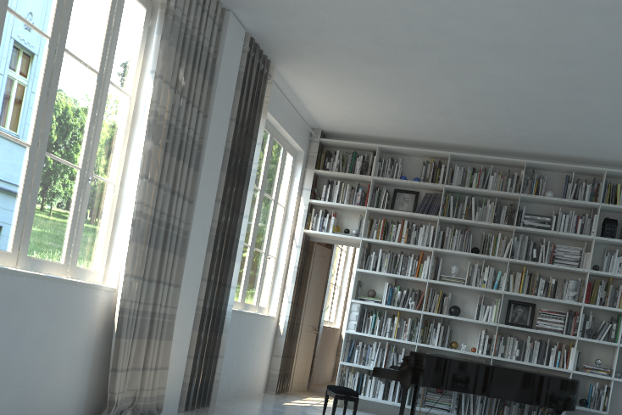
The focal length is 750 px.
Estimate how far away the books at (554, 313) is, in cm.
839.3
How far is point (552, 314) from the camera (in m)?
8.393
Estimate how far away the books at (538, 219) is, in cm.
850.7
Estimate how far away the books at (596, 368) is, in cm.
818.4
